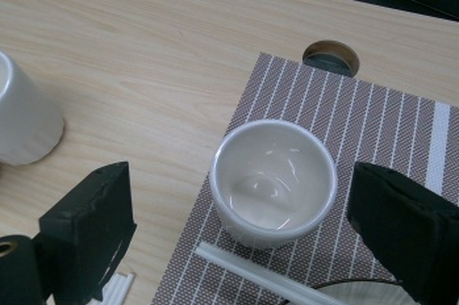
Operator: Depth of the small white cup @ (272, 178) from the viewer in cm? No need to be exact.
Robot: 21cm.
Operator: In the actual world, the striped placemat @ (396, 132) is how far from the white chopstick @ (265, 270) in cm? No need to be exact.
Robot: 16cm.
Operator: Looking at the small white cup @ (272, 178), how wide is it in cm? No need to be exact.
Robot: 6cm.
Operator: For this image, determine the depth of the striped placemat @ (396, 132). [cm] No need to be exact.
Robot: 22cm.
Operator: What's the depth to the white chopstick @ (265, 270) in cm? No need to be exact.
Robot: 16cm.
